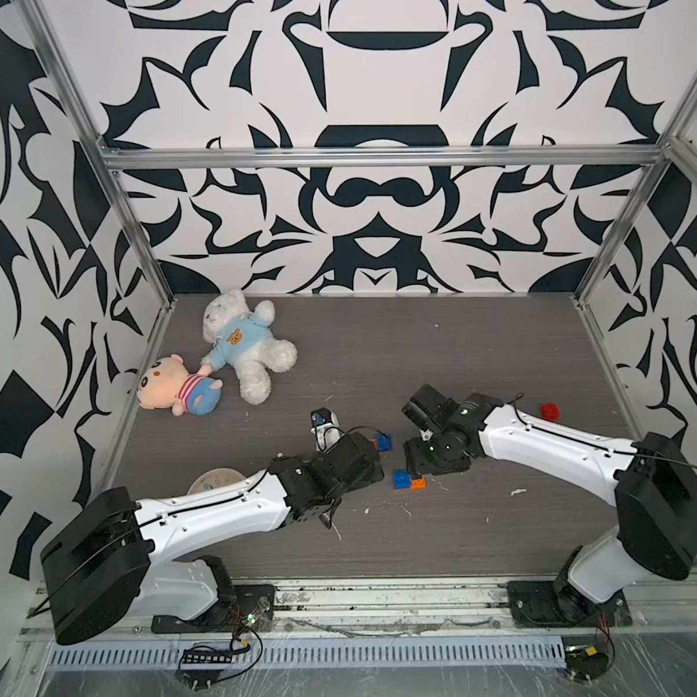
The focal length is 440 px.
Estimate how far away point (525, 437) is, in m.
0.556
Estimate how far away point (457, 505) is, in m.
0.865
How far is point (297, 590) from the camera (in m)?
0.779
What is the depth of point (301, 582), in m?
0.781
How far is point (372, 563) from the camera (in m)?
0.802
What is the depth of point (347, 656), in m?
0.713
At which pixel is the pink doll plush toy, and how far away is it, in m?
(199, 394), 0.938 m
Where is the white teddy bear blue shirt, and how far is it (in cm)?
(252, 351), 101.6 cm
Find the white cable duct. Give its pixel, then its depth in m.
(411, 654), 0.715 m
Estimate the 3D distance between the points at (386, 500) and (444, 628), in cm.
23.1
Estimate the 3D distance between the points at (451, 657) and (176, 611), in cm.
43.9
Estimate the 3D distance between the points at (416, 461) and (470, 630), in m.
0.288
